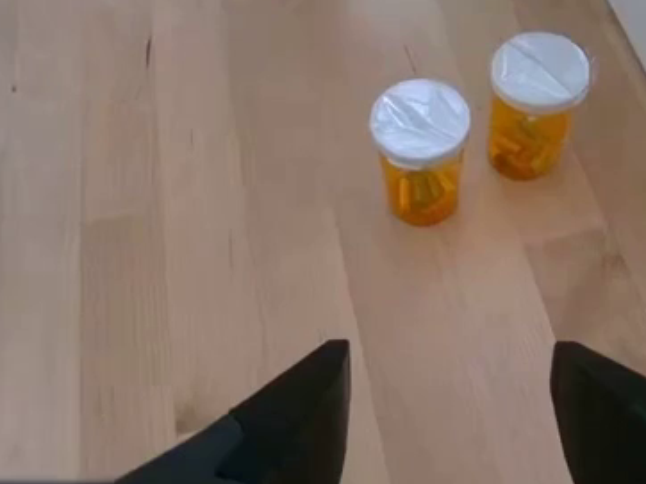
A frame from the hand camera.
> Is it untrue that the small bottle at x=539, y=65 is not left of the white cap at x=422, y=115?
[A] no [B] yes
[A]
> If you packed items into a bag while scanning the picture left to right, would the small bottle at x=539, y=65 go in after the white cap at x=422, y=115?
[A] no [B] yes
[B]
